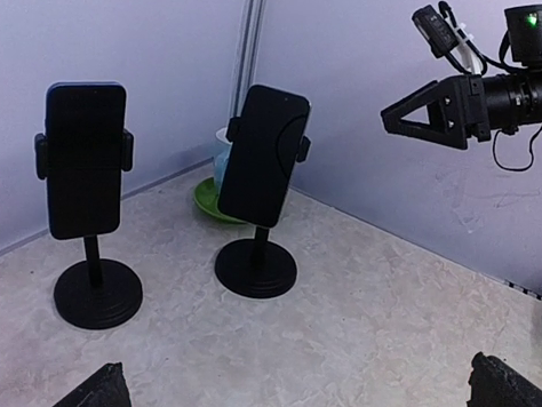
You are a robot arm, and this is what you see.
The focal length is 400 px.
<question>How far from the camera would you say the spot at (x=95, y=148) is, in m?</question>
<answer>Roughly 0.329 m from the viewpoint.</answer>
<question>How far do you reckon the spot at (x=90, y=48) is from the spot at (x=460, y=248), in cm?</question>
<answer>Roughly 72.2 cm.</answer>
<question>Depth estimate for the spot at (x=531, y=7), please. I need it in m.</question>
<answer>I'd estimate 0.304 m.</answer>
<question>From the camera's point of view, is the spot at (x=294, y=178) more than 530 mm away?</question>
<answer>yes</answer>
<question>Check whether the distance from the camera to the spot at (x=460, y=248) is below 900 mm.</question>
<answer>yes</answer>
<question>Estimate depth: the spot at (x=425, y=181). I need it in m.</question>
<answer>Around 0.706 m.</answer>
